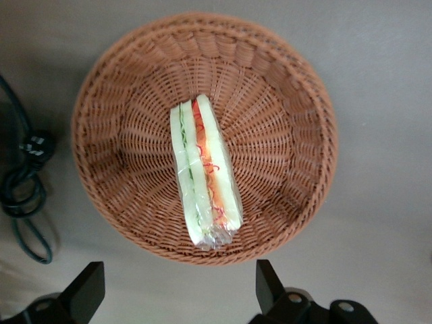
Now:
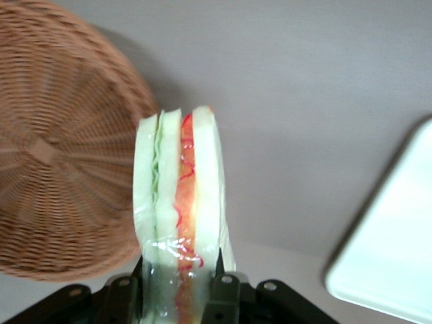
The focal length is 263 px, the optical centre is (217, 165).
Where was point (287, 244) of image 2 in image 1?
[404, 227]
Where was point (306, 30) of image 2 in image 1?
out of view
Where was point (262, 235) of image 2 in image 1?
[382, 220]
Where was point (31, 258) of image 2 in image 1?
[187, 244]
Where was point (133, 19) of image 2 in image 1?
[294, 32]
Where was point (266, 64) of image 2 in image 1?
[411, 66]
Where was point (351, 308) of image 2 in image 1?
out of view
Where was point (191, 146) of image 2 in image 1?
moved
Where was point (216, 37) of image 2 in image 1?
[367, 44]
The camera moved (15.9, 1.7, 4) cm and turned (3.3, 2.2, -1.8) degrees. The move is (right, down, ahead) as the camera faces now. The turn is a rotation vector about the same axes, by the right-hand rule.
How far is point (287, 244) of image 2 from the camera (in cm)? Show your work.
Match in image 1: (404, 227)
Lens distortion: small
With the camera's turn undone = (404, 227) rotated by (-3.3, -2.2, 1.8) degrees = (390, 247)
Parallax in x = 390 - 287 = 103 px
Pixels from centre = 390 - 217 = 173 px
Depth = (focal length * move right - pixels from centre * move ahead) / parallax = (263 * 15.9 - 173 * 4) / 103 = (4181.7 - 692) / 103 = 3489.7 / 103 = 33.9 cm
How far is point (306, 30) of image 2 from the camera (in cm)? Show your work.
Match in image 1: out of view, so can't triangulate
Estimated depth ~ 25.6 cm
